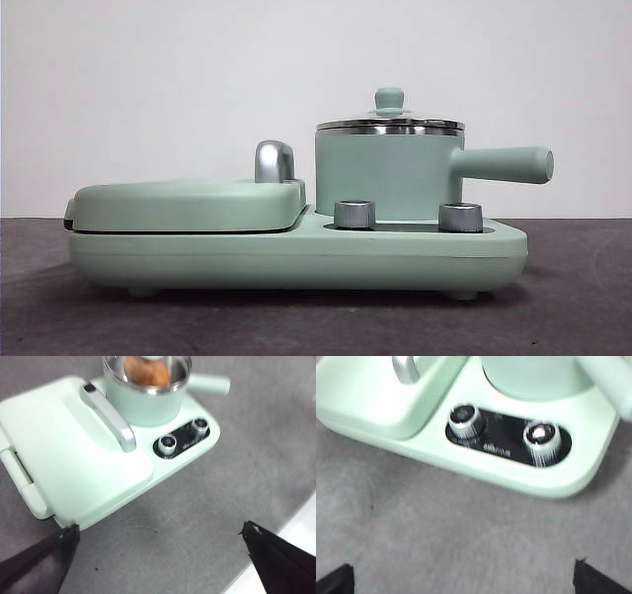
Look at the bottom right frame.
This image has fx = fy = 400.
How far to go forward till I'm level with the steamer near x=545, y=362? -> Roughly 10.5 in ahead of the tips.
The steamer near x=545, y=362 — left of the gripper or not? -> no
